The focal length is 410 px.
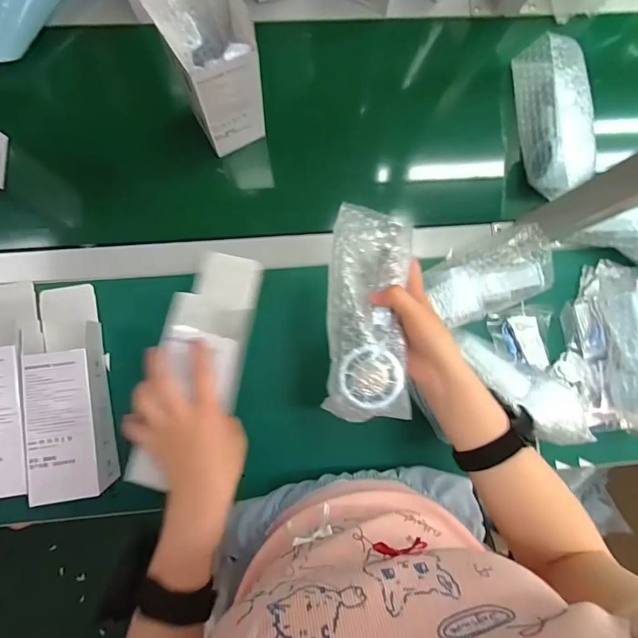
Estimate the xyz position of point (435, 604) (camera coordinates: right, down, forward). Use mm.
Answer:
(61, 149, 213)

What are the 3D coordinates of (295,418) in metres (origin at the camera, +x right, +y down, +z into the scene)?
(-0.034, 0.143, 0.588)

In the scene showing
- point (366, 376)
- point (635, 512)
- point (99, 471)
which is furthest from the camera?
point (635, 512)

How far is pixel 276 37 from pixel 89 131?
33.3 centimetres

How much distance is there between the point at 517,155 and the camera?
599mm

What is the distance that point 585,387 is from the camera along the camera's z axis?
53.9 centimetres

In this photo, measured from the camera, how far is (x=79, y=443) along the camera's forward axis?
1.462 feet

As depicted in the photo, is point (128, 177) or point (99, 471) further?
point (128, 177)

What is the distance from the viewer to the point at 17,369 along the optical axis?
0.447 meters

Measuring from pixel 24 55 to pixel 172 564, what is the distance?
64.6cm

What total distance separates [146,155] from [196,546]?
24.36 inches

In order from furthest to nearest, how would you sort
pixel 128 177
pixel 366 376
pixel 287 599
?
pixel 128 177 → pixel 366 376 → pixel 287 599

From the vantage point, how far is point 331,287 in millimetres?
366

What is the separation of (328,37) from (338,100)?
0.109 meters

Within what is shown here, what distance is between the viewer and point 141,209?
733mm

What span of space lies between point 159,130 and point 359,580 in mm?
705

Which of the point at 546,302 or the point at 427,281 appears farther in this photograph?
the point at 546,302

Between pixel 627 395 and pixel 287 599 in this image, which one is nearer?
pixel 287 599

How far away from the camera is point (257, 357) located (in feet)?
1.951

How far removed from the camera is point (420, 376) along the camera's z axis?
37.5 cm

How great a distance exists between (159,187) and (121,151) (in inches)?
3.09

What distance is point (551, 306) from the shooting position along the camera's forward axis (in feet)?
1.828

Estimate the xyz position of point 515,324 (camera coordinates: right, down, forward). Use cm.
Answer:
(26.1, 0.8, 54.4)
